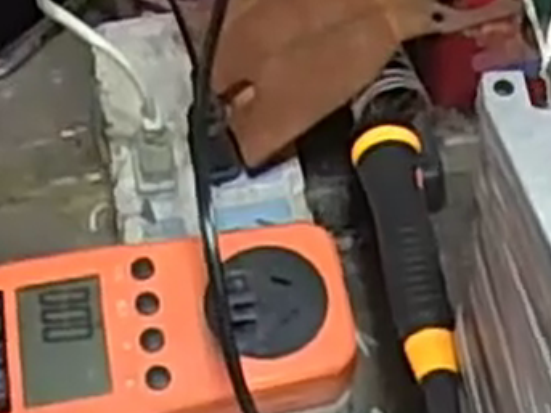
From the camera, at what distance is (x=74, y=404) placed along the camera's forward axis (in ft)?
1.34

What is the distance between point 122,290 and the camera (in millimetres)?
424

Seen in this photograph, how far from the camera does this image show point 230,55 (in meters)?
0.48

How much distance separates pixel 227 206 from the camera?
18.86 inches

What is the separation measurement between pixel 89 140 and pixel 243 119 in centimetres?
8.5

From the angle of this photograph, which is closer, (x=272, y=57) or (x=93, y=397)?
(x=93, y=397)

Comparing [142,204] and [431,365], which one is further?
[142,204]

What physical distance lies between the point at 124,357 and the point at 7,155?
0.492 ft

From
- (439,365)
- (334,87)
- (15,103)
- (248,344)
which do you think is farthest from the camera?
(15,103)

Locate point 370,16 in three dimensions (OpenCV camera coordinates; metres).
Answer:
(0.036, -0.072, 0.458)

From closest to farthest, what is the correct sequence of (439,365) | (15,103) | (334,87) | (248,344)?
(439,365), (248,344), (334,87), (15,103)

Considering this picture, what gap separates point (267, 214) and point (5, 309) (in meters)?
0.11

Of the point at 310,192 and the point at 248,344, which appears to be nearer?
the point at 248,344

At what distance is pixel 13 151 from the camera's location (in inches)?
20.79

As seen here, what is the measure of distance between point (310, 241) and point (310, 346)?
0.04 meters

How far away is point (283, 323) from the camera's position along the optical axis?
420 mm

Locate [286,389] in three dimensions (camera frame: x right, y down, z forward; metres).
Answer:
(0.004, 0.061, 0.407)

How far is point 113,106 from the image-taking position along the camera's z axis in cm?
49.7

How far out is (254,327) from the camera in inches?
16.47

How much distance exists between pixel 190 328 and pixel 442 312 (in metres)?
0.09

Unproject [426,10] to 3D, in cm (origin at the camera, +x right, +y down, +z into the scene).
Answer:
(5.7, -7.4, 45.3)

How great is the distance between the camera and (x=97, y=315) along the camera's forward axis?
0.43 metres

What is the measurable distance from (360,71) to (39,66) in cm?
16.8
